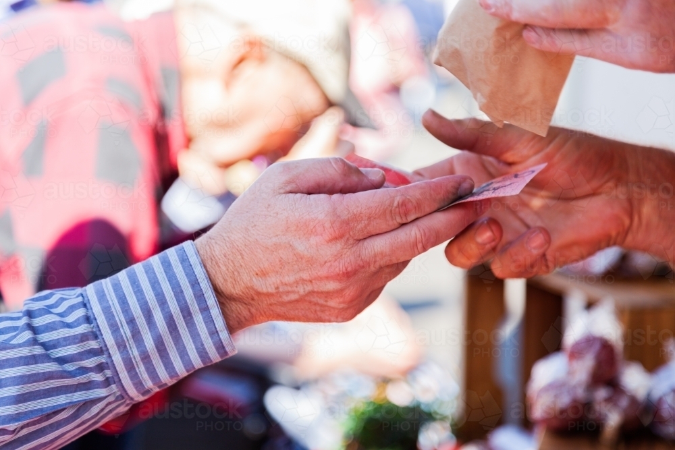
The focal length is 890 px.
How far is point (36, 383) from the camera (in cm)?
50.7
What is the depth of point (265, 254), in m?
0.538
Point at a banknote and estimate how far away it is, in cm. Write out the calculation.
Pixel: (478, 193)
Edges: (345, 158), (524, 185)
Size in pixels = sqrt((524 - 345)^2 + (185 - 158)^2) = 181 px
True size ≈ 11.5 cm
Distance = focal length * true size / size in pixels = 890 * 11.5 / 181 = 56.5 cm
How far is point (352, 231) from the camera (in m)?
0.536
